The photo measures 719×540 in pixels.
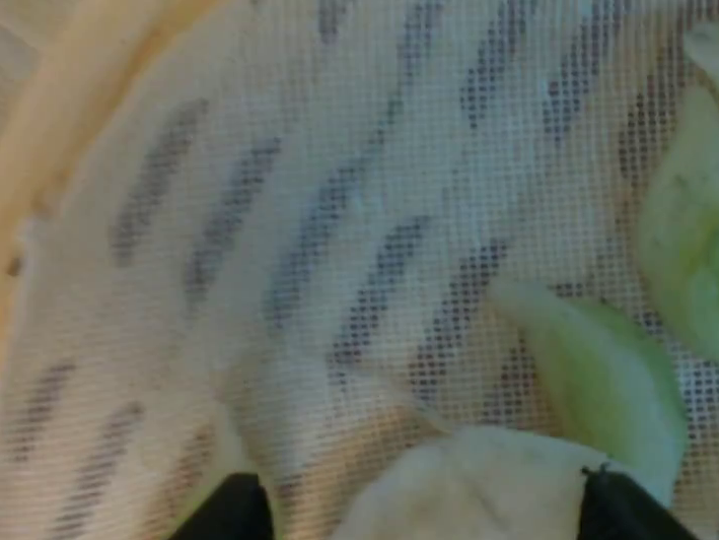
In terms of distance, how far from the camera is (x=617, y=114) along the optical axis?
0.426 ft

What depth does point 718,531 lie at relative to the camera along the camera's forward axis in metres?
0.120

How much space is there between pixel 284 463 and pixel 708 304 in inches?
2.43

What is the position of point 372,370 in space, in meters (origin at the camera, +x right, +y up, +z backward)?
(0.002, -0.014, -0.129)

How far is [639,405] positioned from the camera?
0.119 meters

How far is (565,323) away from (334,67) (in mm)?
49

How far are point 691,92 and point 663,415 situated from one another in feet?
0.150

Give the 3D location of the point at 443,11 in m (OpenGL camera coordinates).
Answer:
(0.012, 0.037, -0.131)

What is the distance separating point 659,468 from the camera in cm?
11.8

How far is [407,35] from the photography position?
132 mm

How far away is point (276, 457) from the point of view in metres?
0.128

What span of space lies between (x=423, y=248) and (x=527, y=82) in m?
0.028

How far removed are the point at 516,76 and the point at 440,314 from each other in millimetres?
36

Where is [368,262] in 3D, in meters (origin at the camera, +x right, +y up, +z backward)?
(0.001, 0.001, -0.131)

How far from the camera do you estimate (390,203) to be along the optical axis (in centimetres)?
13.1

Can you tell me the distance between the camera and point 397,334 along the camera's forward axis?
12.9cm

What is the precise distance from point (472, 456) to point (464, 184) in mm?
38

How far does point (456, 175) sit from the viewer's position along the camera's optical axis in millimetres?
131
